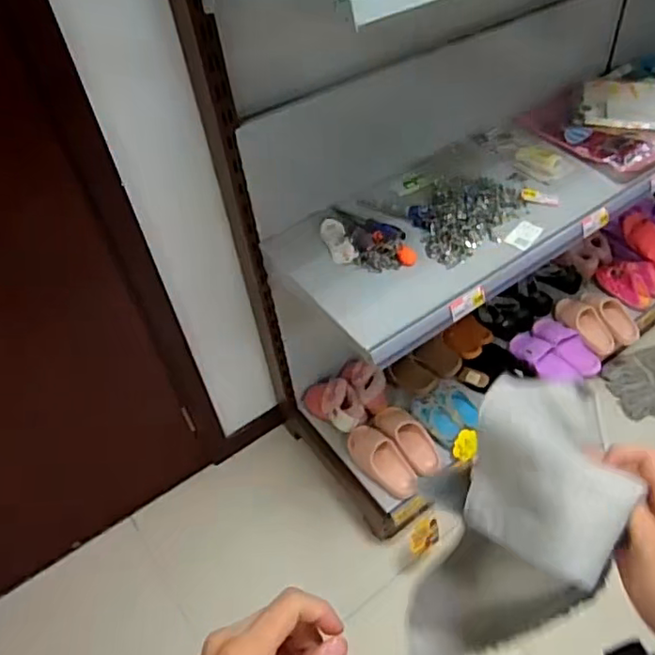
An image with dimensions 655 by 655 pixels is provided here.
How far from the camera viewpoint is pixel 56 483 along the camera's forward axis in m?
1.733

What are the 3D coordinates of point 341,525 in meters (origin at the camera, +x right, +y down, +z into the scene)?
(0.053, 0.614, 1.888)

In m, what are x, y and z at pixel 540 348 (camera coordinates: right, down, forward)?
(0.643, 0.063, 1.741)

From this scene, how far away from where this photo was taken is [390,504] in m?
1.538

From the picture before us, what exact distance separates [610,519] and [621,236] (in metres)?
1.850

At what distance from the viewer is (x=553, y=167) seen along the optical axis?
53.60 inches

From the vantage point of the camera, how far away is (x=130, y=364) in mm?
1687

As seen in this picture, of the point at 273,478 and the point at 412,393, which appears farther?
the point at 273,478

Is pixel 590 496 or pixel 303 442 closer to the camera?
pixel 590 496

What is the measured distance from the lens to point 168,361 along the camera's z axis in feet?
4.935

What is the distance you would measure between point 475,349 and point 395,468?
45.1 centimetres

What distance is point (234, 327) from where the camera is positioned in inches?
65.62

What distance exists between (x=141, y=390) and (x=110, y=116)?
82.2 centimetres

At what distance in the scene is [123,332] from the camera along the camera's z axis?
1.658m

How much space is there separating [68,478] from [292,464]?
611 mm

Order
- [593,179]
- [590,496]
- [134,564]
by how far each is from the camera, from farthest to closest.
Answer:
[134,564] > [593,179] > [590,496]

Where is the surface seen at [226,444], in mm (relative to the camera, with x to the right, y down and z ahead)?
(-283, 343, 1817)

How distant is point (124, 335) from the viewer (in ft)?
5.452

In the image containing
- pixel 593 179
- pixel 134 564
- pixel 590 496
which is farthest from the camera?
pixel 134 564

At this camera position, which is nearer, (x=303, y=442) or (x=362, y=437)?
(x=362, y=437)

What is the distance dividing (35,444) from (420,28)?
4.714 ft

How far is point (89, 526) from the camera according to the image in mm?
1799

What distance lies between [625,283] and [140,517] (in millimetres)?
1670
